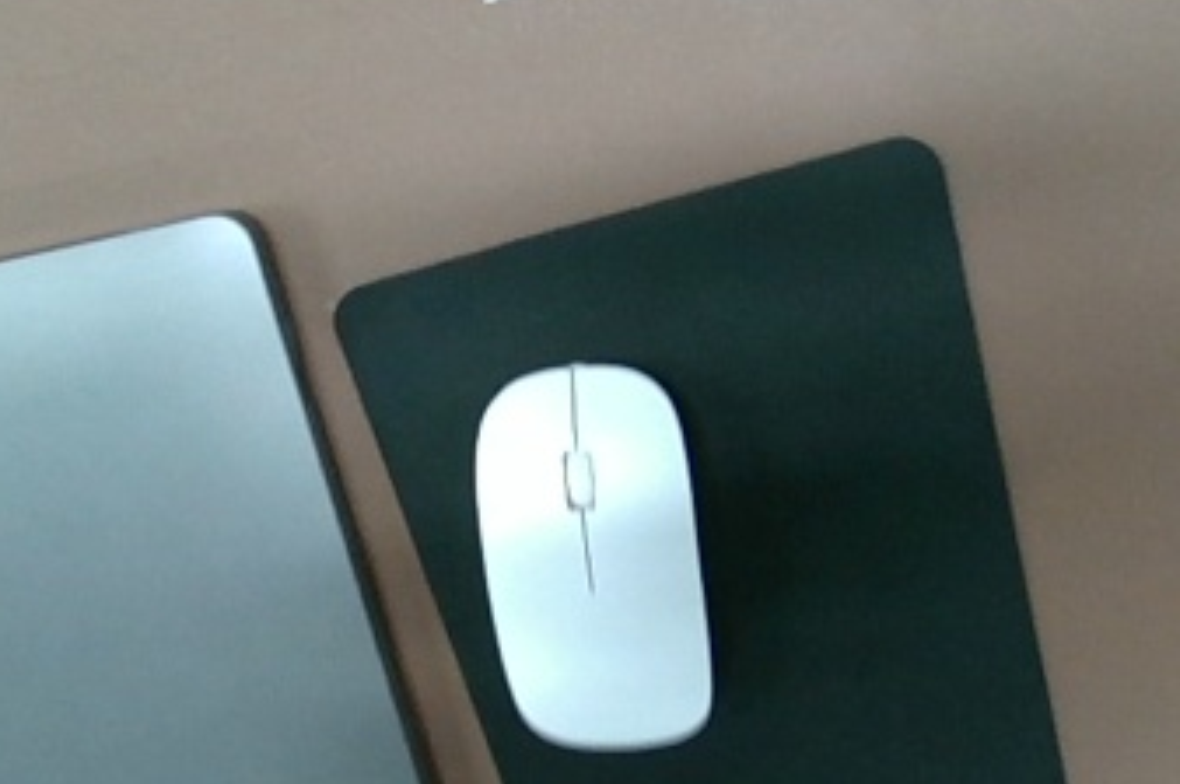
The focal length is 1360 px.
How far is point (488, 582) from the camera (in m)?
0.366
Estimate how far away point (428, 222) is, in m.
0.352
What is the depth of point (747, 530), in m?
0.376
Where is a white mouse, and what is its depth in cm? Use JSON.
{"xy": [579, 446], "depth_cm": 35.6}
